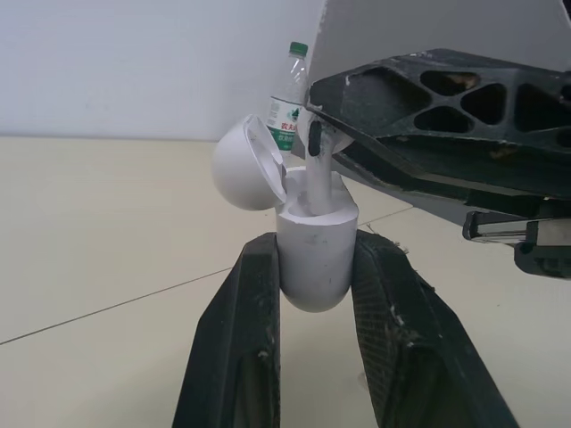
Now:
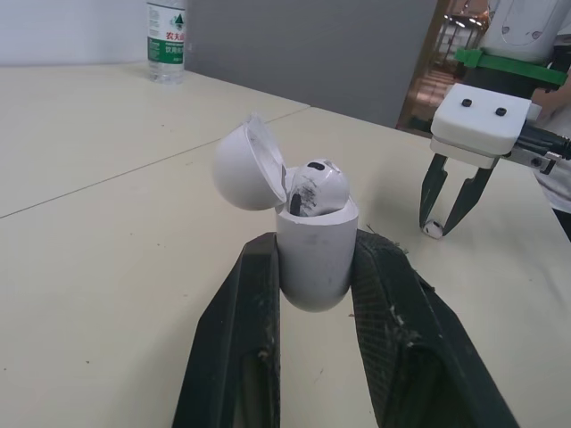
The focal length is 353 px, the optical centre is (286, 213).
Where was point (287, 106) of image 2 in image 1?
[387, 204]
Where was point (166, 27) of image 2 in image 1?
[282, 118]
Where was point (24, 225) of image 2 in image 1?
[128, 316]
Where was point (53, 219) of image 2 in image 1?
[154, 314]
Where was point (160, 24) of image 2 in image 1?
[278, 115]
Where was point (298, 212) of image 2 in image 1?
moved
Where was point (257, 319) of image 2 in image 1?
on the gripper
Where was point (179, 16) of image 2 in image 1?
[296, 110]
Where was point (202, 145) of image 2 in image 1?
hidden
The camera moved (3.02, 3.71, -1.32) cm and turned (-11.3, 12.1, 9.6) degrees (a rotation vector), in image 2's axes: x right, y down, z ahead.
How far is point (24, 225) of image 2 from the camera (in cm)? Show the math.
In image 1: (128, 316)
Lens distortion: small
With the camera's turn undone = (128, 316) rotated by (11.3, -12.1, -9.6) degrees = (54, 284)
Shift in y = 284 - 225 = 59 px
Pixels from centre = 284 - 213 = 71 px
Depth = (focal length * move down - pixels from centre * move ahead) / shift = (353 * 3.71 - 71 * (-1.32)) / 59 = (1309.63 - (-93.72)) / 59 = 1403.35 / 59 = 23.8 cm
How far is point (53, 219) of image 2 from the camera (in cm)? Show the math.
In image 1: (154, 314)
Lens distortion: small
With the camera's turn undone = (154, 314) rotated by (11.3, -12.1, -9.6) degrees = (84, 276)
Shift in y = 276 - 219 = 57 px
Pixels from centre = 276 - 213 = 63 px
Depth = (focal length * move down - pixels from centre * move ahead) / shift = (353 * 3.71 - 63 * (-1.32)) / 57 = (1309.63 - (-83.16)) / 57 = 1392.79 / 57 = 24.4 cm
